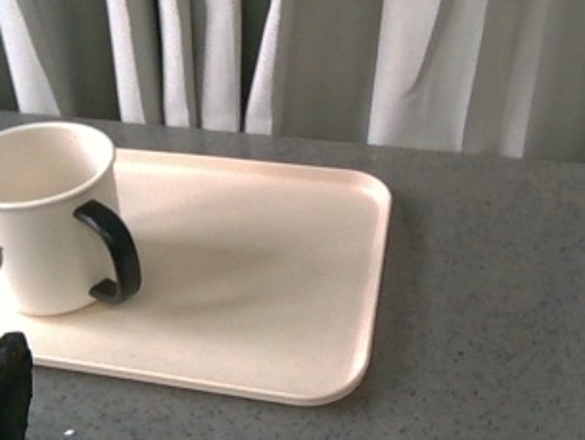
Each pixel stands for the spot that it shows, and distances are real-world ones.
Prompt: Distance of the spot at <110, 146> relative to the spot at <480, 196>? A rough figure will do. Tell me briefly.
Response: It's about 28cm.

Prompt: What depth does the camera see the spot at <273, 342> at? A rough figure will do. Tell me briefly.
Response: Its depth is about 44cm.

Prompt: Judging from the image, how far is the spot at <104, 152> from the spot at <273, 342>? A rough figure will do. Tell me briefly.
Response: Roughly 15cm in a straight line.

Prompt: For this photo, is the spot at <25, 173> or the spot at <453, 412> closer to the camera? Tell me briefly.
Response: The closer one is the spot at <453, 412>.

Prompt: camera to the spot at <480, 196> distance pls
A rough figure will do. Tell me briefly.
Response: Roughly 57cm from the viewpoint.

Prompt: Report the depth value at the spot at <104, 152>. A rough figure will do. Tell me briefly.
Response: The spot at <104, 152> sits about 45cm away.

